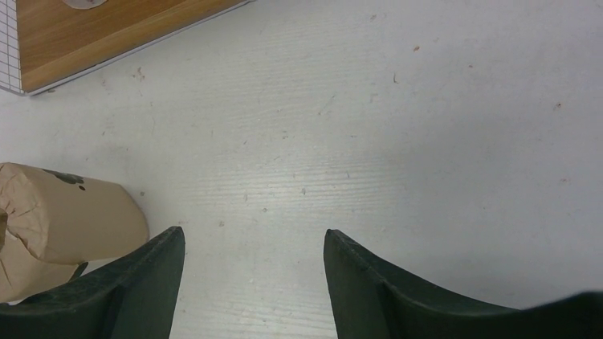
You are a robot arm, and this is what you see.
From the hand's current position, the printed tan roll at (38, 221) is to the left.
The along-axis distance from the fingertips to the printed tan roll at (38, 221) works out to 6cm.
